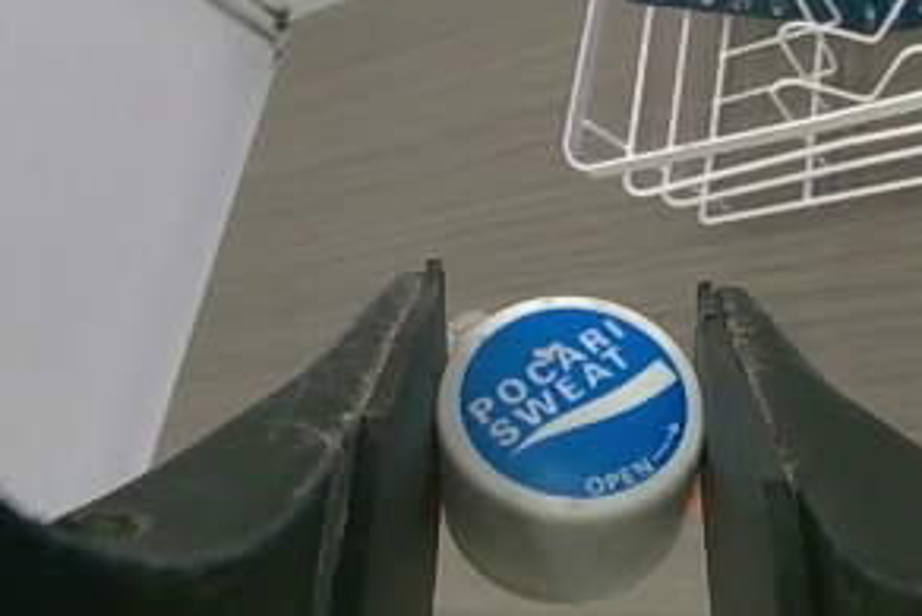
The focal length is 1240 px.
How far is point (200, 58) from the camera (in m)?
1.046
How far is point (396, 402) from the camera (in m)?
0.107
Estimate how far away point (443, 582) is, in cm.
65.8
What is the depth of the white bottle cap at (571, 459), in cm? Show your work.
Real span ≈ 3.2 cm
Opposite edges: (571, 298), (571, 598)
Apparent span = 598 − 298 = 300 px
Depth = focal length × real span / apparent span = 1240 × 3.2 / 300 = 13.2 cm
